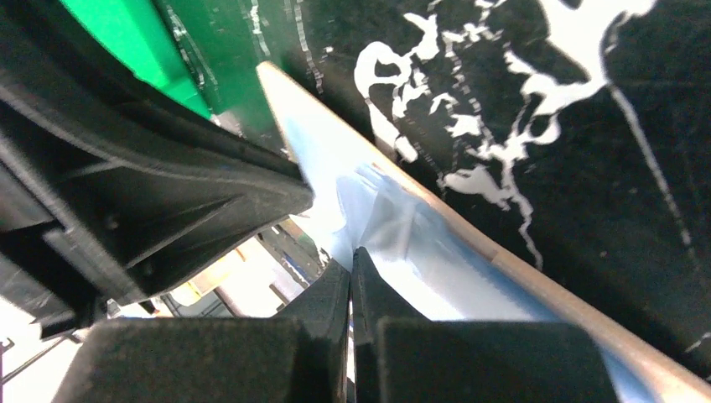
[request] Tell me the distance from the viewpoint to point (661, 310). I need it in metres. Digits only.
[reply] 0.074
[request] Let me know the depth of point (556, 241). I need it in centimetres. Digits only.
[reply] 8.4
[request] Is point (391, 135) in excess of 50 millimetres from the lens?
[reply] Yes
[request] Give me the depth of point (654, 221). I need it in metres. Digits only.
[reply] 0.063
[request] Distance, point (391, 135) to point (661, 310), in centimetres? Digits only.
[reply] 7.5
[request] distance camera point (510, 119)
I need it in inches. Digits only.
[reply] 2.9
